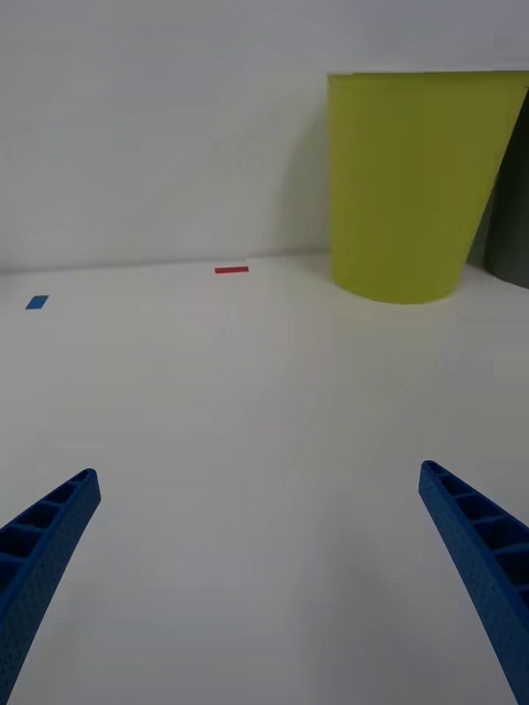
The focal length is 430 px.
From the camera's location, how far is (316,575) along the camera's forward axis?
0.742 feet

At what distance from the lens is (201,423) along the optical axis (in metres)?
0.34

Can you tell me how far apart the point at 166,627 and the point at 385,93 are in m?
0.43

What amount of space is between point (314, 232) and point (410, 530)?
46.4 centimetres

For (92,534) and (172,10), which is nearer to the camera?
(92,534)

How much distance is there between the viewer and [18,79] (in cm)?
48.2

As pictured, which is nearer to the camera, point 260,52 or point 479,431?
point 479,431

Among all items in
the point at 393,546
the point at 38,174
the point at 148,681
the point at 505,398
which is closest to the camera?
the point at 148,681

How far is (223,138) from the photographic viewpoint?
537 mm

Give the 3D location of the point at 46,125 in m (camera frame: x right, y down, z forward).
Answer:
(-0.256, -0.273, 0.509)

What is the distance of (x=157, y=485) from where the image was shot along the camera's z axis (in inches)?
11.15

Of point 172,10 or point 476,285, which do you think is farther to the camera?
point 476,285

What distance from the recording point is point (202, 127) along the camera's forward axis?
52.8cm

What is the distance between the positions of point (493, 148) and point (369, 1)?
0.23 meters

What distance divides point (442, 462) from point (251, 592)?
0.516 ft

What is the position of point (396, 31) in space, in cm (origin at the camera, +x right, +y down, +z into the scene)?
(15.4, -37.4, 49.6)

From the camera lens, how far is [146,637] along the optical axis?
200mm

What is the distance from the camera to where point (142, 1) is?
0.46 meters

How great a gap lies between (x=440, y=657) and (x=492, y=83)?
1.373 ft

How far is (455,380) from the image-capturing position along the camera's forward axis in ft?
1.24

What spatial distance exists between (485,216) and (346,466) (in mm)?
466

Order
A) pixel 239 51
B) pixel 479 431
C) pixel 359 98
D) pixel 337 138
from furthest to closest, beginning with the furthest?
pixel 239 51
pixel 337 138
pixel 359 98
pixel 479 431

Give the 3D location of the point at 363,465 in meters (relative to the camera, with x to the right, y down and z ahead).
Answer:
(0.069, 0.076, 0.295)
